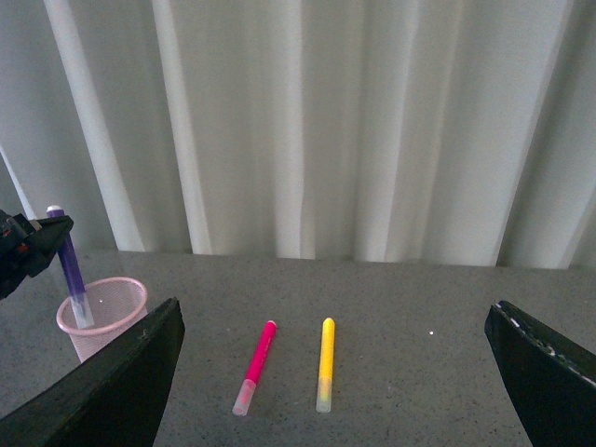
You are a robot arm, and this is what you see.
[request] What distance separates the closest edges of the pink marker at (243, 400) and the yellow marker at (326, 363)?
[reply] Around 61 mm
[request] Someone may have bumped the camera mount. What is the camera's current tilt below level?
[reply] Around 28 deg
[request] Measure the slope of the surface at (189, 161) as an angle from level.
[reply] Around 86 deg
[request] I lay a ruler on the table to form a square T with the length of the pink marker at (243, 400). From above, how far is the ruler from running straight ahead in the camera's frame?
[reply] Around 78 deg
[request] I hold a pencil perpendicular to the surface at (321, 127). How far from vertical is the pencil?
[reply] Around 89 deg
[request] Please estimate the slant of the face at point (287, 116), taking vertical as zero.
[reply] Around 2 deg
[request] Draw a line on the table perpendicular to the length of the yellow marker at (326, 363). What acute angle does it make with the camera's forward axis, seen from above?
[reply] Around 83 deg
